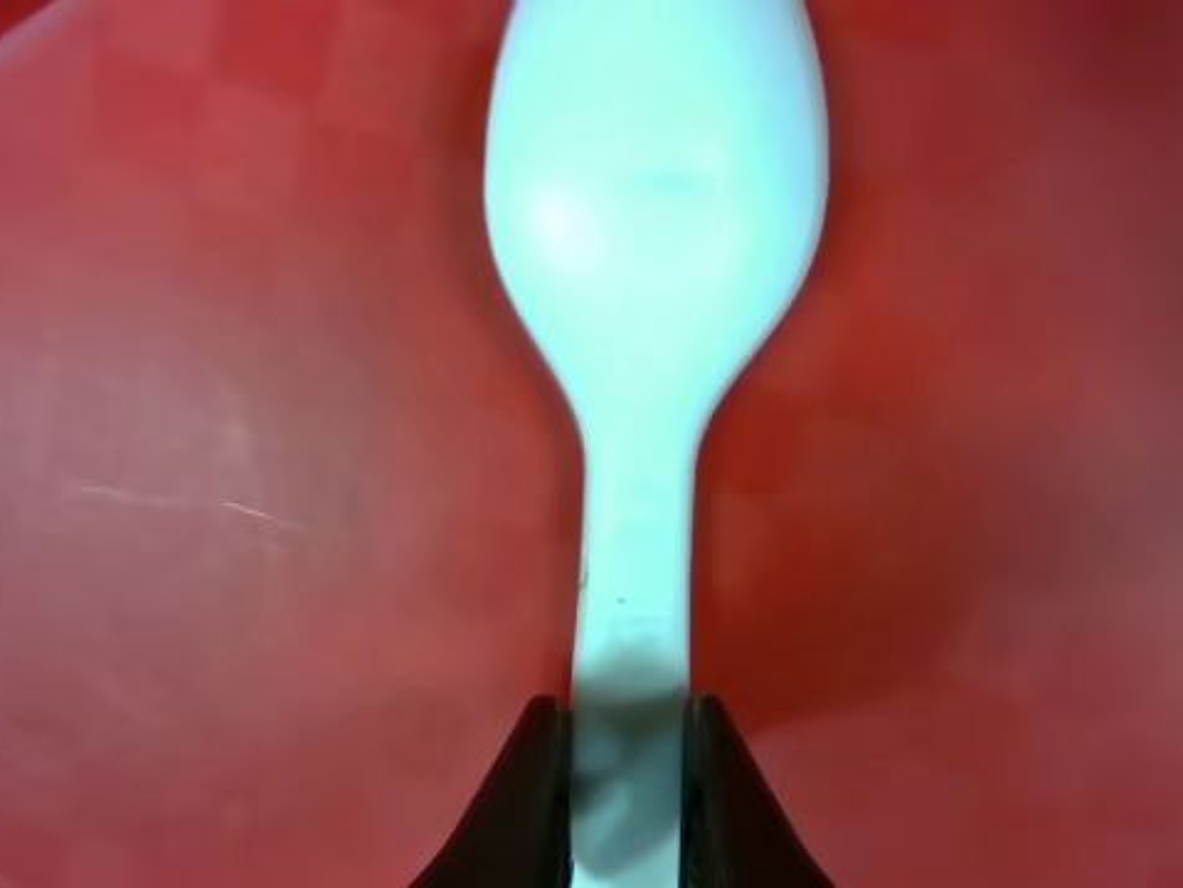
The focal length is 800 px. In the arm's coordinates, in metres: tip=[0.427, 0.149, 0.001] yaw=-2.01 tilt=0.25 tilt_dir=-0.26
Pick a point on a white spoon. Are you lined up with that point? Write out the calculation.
White spoon: at (659, 97)
Going straight down, the gripper lands at: (624, 734)
Gap right in the image ≈ 0.003 m
Gap up in the image ≈ 0.071 m
Image right, in the arm's axes = (cos(yaw), sin(yaw)) = (cos(-2.01), sin(-2.01)) = (-0.425, -0.905)
Image up, in the arm's axes = (-sin(yaw), cos(yaw)) = (0.905, -0.425)
Move = gap right × image right + gap up × image up = 0.003 × (-0.425, -0.905) + 0.071 × (0.905, -0.425) = (0.063, -0.033) m
Goal = tip + move = (0.427, 0.149) + (0.063, -0.033) = (0.490, 0.116) m
Distance to move = √(0.063² + (-0.033)²) = 0.071 m
Lined up (within 0.02 m)? 0.071 ≥ 0.02, so no
